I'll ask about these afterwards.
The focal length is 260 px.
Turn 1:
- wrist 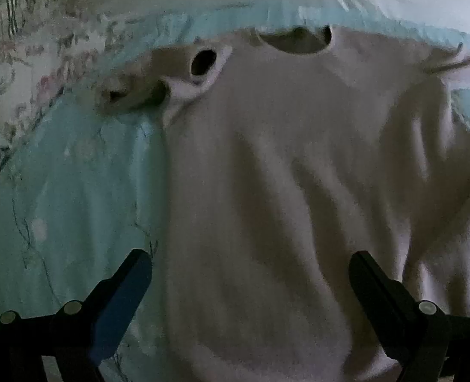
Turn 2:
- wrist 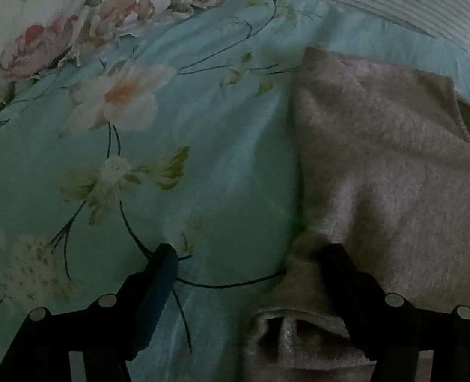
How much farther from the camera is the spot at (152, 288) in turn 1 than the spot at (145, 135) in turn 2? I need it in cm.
3.8 cm
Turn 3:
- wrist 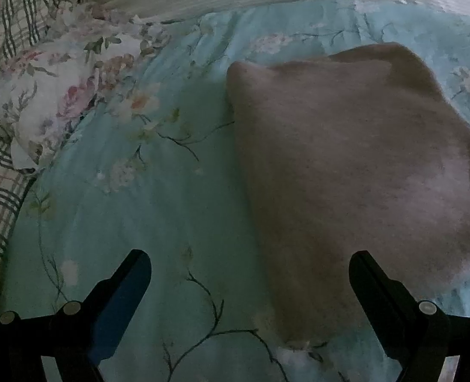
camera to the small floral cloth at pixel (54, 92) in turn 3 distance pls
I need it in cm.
Approximately 37.5 cm
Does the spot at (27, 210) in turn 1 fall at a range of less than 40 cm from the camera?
Yes
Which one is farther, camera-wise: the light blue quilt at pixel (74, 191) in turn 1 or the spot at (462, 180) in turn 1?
The light blue quilt at pixel (74, 191) in turn 1
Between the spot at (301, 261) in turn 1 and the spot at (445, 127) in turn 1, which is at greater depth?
The spot at (445, 127) in turn 1
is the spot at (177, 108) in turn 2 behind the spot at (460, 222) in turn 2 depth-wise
Yes
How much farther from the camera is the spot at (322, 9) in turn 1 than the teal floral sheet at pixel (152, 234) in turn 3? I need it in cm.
24.3 cm
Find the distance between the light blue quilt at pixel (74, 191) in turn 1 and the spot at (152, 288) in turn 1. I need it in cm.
Approximately 17.1 cm
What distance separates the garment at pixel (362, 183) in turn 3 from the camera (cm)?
Approximately 18.3 cm
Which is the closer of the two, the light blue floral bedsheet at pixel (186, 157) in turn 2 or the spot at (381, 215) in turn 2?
The spot at (381, 215) in turn 2
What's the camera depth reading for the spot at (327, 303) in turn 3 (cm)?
Approximately 15.1 cm
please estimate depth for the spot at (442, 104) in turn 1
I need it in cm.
Approximately 28.9 cm
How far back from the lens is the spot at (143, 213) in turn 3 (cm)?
Approximately 26.9 cm
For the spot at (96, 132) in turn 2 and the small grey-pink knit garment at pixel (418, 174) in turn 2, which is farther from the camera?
The spot at (96, 132) in turn 2
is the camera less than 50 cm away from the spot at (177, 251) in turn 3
Yes
